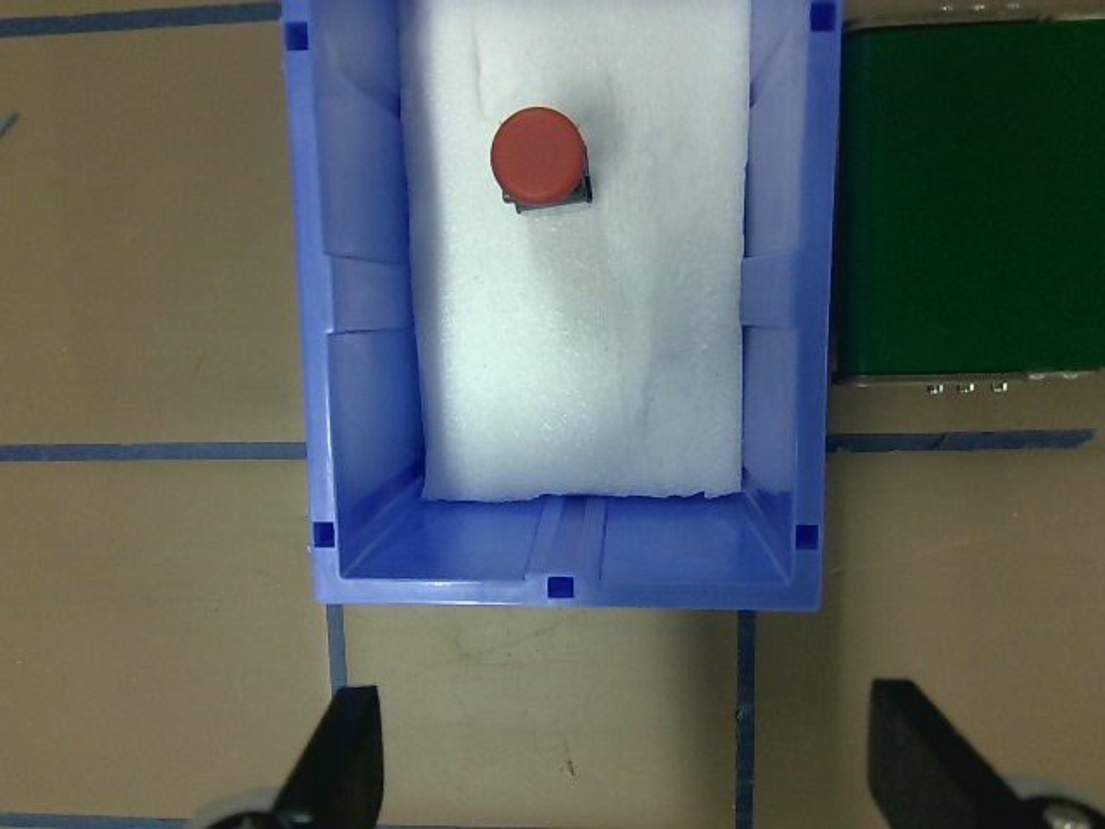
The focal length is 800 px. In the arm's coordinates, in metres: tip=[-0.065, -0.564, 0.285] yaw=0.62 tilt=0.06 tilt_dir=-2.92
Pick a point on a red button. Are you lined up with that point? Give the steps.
Red button: pixel (539, 154)
Spot straight below the gripper: (613, 483)
Offset right in the image ≈ -0.028 m
Offset up in the image ≈ 0.149 m
Image right, in the arm's axes = (cos(yaw), sin(yaw)) = (cos(0.62), sin(0.62)) = (0.814, 0.581)
Image up, in the arm's axes = (-sin(yaw), cos(yaw)) = (-0.581, 0.814)
Move = offset right × image right + offset up × image up = -0.028 × (0.814, 0.581) + 0.149 × (-0.581, 0.814) = (-0.109, 0.105) m
Goal = tip + move = (-0.065, -0.564) + (-0.109, 0.105) = (-0.174, -0.459) m
Distance to move = √((-0.109)² + 0.105²) = 0.151 m
Lined up (within 0.02 m)? 0.151 ≥ 0.02, so no
